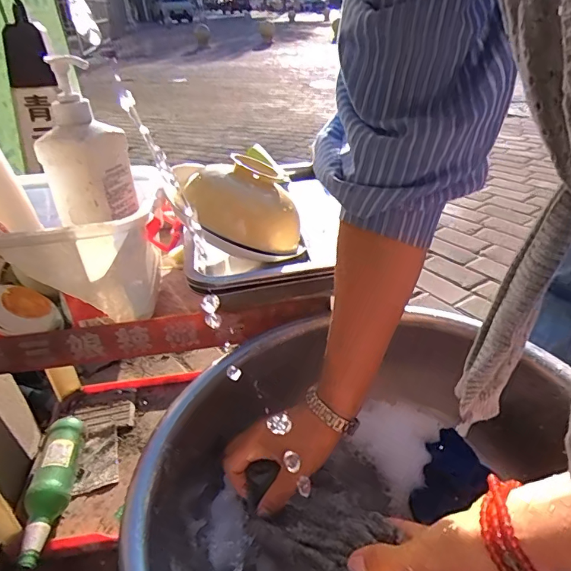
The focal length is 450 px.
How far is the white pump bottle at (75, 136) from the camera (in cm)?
54.2
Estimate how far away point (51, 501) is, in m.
0.757
